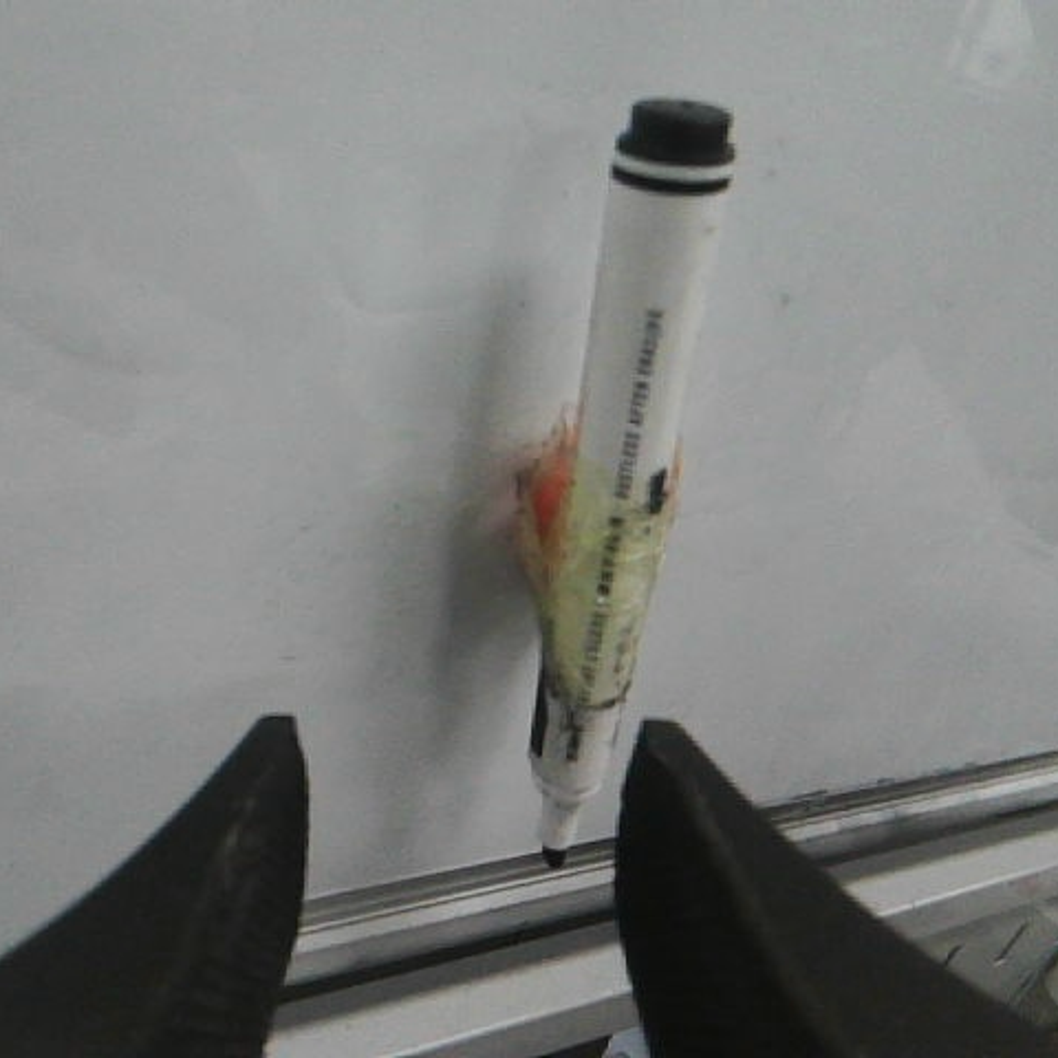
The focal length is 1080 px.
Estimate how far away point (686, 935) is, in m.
0.090
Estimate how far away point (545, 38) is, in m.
0.128
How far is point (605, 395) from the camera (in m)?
0.141
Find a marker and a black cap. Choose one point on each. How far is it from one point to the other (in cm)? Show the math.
Marker: at (600, 486), depth: about 14.7 cm
Black cap: at (671, 131), depth: about 12.7 cm
Offset in the image plane: about 4.2 cm
Depth offset = 14.7 - 12.7 = 2.0 cm
Distance = sqrt(offset in the image plane^2 + depth offset^2) = sqrt(4.2^2 + 2.0^2) = 4.7 cm
